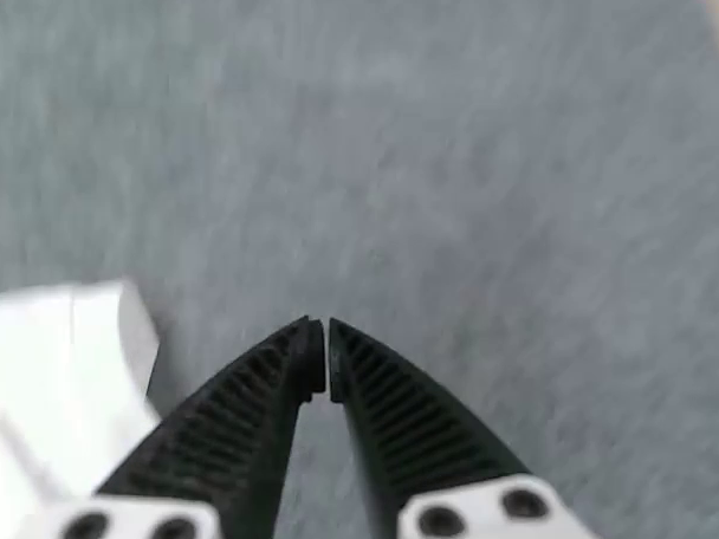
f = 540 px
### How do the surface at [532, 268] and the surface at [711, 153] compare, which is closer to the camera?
the surface at [532, 268]

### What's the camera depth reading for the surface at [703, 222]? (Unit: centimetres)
32cm

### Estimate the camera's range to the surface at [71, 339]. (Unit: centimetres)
22cm

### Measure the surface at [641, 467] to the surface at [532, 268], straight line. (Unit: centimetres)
11cm

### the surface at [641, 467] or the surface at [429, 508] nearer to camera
the surface at [429, 508]

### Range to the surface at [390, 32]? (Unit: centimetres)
32cm

